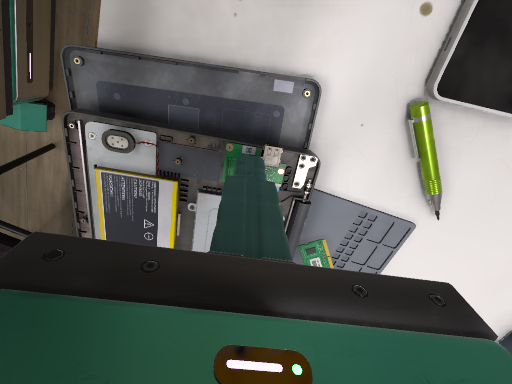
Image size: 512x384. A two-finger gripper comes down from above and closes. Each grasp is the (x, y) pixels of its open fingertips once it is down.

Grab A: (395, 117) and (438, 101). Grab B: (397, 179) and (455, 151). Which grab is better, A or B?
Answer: B

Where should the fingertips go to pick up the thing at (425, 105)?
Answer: [[406, 174], [445, 159]]

